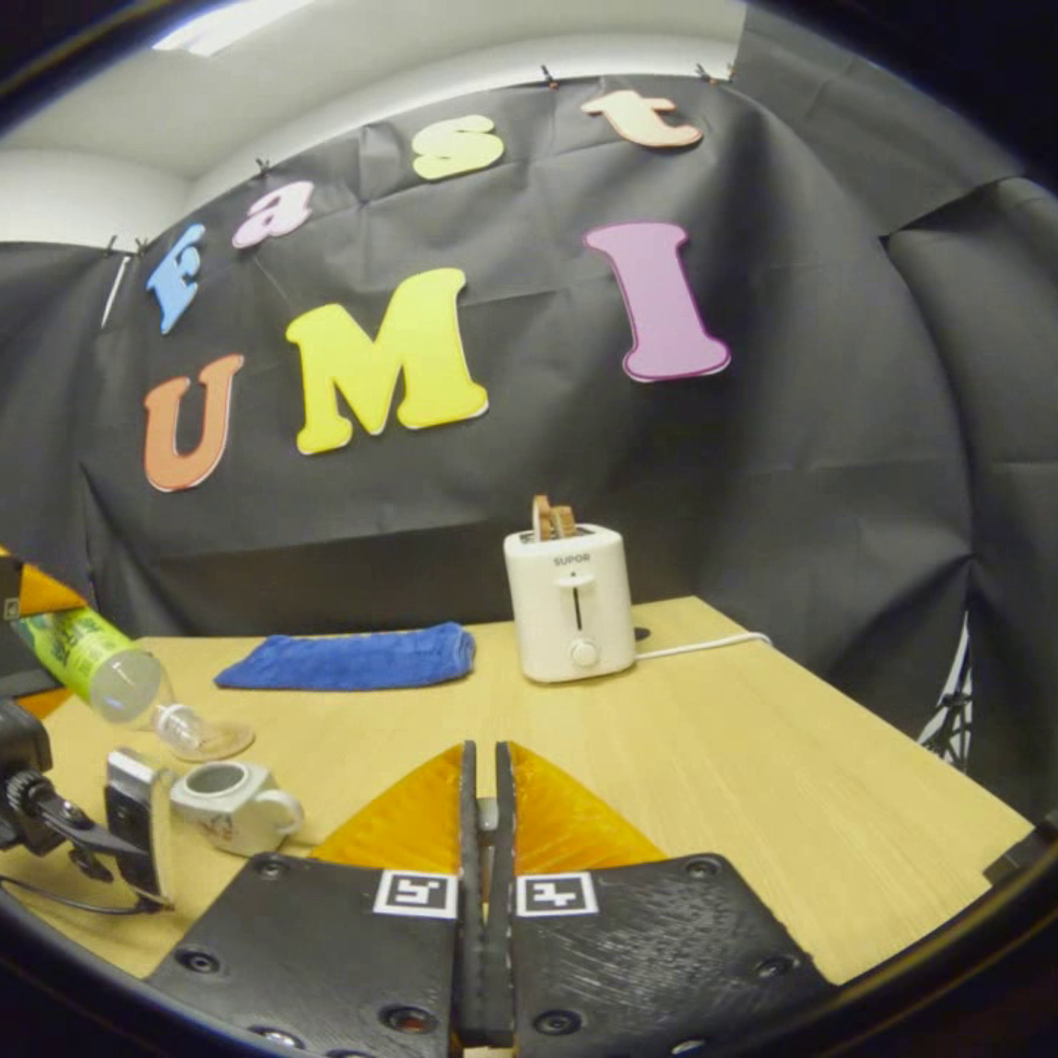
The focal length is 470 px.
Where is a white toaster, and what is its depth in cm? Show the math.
Position in the image: (570, 597)
Endpoints: (512, 611), (629, 594)
Apparent size = √((629 − 512)² + (611 − 594)²) = 118 px
Physical size ≈ 12.0 cm
Depth = focal length × physical size ÷ apparent size = 470 × 12.0 ÷ 118 = 47.8 cm
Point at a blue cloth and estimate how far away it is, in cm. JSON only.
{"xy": [388, 659], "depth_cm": 57.4}
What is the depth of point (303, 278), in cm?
75.4
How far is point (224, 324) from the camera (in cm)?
80.8
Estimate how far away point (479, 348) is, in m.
0.675
